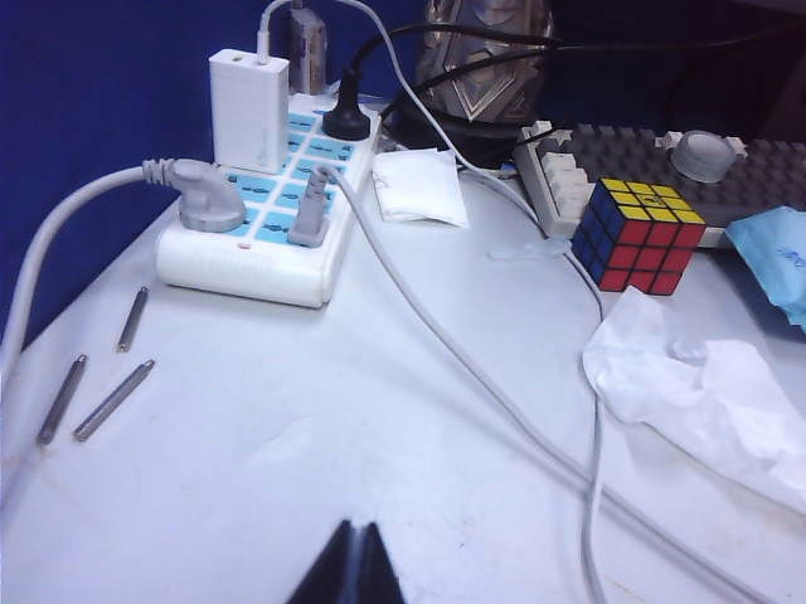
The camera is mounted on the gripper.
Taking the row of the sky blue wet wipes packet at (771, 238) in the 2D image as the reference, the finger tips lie below it.
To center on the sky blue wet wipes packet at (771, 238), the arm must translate right.
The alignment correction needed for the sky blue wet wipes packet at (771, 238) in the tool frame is 10.4 inches to the right and 3.2 inches down.
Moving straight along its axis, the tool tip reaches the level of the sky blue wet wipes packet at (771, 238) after 12.8 inches.
